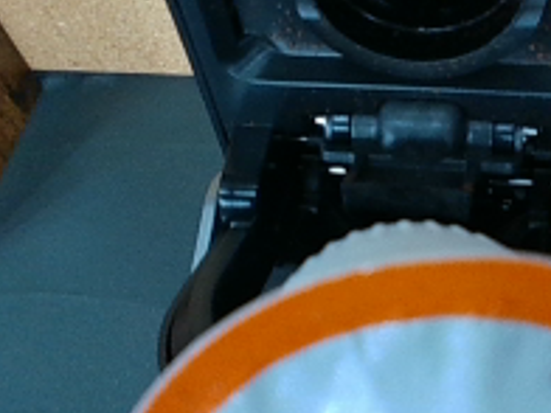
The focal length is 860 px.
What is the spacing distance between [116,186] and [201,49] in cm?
40.8

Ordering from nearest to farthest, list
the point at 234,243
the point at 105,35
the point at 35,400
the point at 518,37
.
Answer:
the point at 518,37
the point at 234,243
the point at 35,400
the point at 105,35

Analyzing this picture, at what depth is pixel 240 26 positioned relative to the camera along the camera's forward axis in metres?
0.221

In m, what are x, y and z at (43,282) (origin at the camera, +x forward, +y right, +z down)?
(0.579, -0.151, 0.050)

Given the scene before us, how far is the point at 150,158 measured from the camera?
2.044 feet

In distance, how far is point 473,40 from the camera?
203 millimetres

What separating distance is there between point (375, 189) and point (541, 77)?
49 millimetres

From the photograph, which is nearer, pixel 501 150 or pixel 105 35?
pixel 501 150

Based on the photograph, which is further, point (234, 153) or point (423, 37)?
point (234, 153)

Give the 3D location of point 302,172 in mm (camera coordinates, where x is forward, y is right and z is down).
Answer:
(242, 8, -10)

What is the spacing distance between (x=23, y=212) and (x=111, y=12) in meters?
0.153

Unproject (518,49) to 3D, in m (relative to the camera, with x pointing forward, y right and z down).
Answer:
(0.206, 0.059, -0.038)

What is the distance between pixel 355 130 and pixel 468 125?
29 mm

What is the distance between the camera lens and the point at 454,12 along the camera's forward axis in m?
0.209

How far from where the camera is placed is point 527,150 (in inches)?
8.80

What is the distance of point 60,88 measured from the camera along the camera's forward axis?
0.698 meters

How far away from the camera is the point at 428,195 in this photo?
0.672ft

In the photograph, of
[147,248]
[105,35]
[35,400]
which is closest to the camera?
[35,400]

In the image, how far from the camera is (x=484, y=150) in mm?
221

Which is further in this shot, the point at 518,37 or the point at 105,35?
the point at 105,35

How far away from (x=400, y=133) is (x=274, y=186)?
0.126 ft

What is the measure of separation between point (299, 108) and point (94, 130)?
452 millimetres

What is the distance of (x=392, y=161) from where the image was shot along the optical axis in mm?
221
